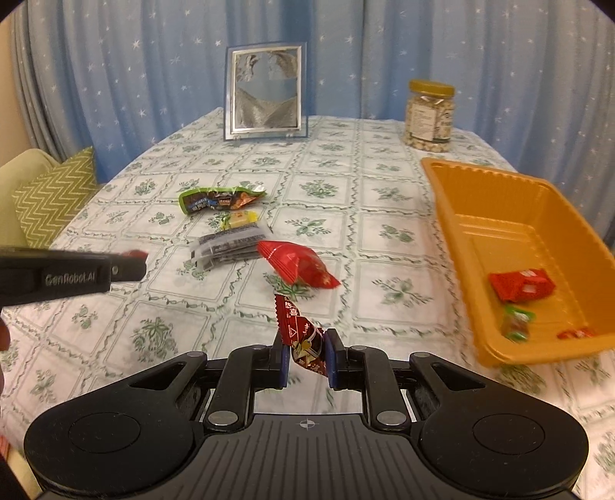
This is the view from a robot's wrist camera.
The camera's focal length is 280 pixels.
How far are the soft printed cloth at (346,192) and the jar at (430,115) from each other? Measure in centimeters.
About 26.9 centimeters
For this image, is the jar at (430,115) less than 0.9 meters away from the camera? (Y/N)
Y
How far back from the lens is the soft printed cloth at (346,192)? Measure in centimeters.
About 38.0 centimeters
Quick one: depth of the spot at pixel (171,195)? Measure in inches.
About 15.9 inches
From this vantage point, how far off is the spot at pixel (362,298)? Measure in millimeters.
About 244 millimeters
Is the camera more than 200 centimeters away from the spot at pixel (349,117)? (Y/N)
N
